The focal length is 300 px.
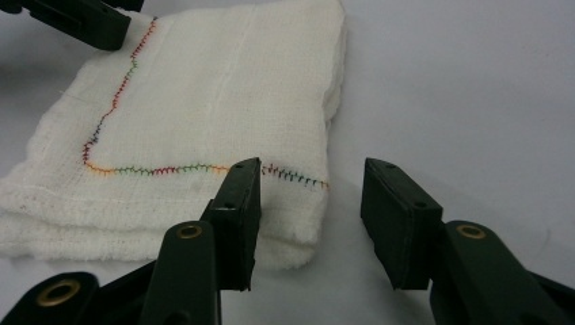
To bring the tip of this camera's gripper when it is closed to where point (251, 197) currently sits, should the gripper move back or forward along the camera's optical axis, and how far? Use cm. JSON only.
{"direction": "back", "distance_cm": 3.5}

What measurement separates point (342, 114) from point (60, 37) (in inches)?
8.45

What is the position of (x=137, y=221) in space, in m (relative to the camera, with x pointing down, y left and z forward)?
(0.020, 0.052, 0.102)

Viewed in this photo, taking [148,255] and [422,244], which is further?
[148,255]

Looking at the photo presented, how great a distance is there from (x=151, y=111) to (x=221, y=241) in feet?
0.31

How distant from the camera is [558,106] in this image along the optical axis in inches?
4.80

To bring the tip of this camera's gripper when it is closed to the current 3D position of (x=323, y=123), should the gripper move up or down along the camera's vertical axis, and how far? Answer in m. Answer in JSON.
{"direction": "up", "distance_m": 0.022}

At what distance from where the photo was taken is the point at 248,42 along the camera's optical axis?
14.8cm

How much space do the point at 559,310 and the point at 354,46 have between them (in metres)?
0.14

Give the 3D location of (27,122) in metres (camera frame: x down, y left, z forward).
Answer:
(-0.024, 0.152, 0.172)

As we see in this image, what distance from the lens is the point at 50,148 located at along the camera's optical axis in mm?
133

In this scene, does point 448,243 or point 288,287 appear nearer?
point 448,243

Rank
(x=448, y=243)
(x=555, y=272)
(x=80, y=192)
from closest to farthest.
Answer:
(x=448, y=243), (x=555, y=272), (x=80, y=192)

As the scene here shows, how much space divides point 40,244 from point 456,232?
141 mm

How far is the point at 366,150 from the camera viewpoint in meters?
0.13

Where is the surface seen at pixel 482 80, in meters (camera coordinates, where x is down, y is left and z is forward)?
(-0.038, -0.090, 0.134)

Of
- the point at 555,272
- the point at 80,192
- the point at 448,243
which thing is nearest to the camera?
the point at 448,243

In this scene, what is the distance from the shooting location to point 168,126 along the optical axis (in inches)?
4.96

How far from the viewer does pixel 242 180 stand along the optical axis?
81mm

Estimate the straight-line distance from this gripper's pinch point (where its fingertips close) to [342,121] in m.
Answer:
0.04

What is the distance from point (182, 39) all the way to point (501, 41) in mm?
166

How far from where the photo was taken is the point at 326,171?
0.10m

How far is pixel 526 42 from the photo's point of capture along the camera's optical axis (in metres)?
0.14

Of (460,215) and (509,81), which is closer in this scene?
(460,215)

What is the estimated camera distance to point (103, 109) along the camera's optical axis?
15.1 centimetres

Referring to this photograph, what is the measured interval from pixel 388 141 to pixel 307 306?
74 millimetres

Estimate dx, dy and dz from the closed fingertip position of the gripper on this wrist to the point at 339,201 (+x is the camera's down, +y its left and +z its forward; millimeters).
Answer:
(7, -12, 5)
